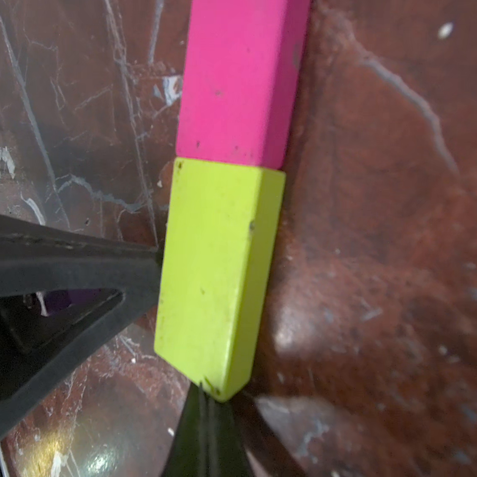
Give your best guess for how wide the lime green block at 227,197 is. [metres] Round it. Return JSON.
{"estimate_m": 0.03}
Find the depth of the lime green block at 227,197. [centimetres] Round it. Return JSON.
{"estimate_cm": 7}
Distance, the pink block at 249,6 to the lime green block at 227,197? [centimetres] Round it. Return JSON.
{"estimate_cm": 4}
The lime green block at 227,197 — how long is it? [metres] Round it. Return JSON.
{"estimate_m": 0.06}
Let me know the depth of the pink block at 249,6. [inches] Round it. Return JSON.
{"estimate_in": 3}
